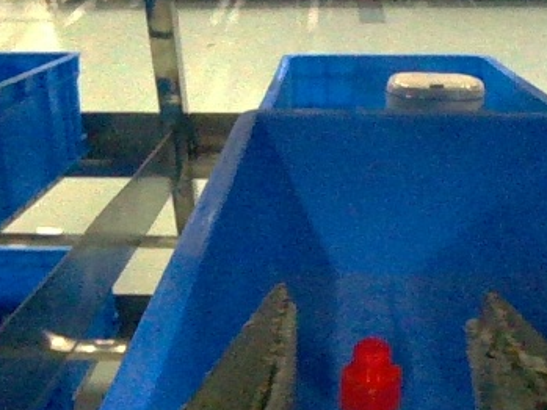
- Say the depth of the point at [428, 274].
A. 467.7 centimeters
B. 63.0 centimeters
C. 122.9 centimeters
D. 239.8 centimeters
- B
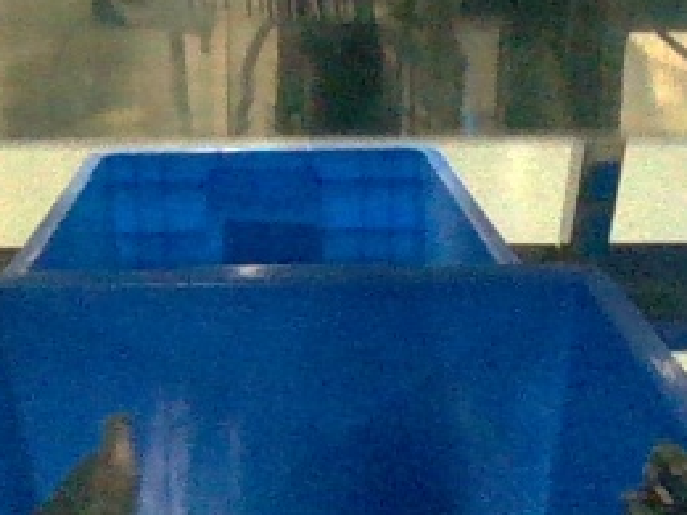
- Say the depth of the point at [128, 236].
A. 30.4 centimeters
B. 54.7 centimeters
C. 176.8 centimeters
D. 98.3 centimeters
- D
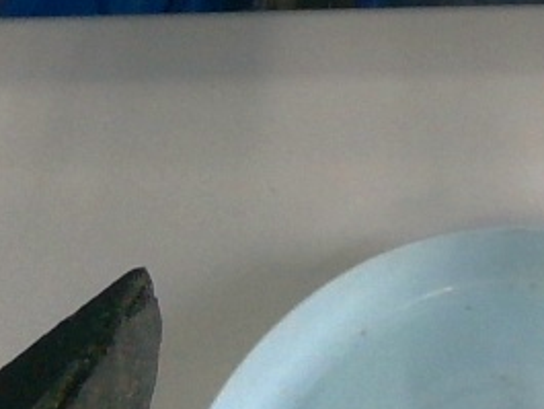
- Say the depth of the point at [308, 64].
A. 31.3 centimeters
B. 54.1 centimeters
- A
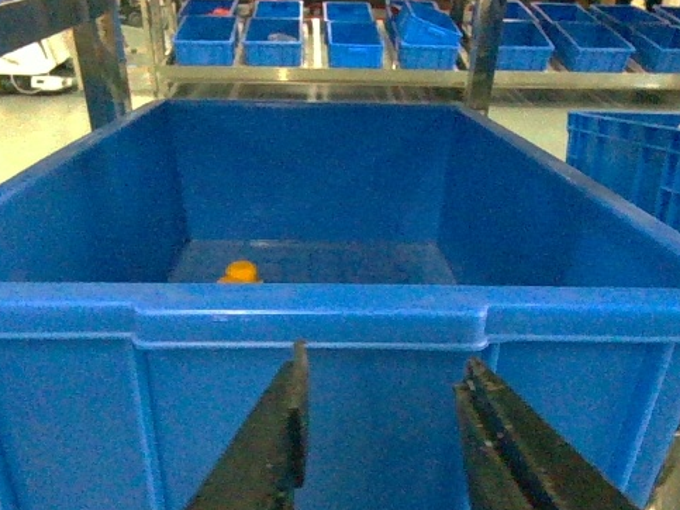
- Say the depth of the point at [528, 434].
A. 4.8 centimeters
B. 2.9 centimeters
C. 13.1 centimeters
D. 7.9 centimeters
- D
